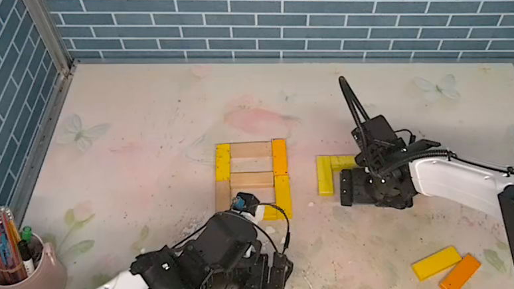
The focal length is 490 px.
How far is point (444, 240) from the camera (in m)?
0.937
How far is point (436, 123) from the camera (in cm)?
112.4
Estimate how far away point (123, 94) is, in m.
1.180
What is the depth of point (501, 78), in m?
1.217
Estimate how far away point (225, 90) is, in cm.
118.1
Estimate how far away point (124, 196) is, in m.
1.000
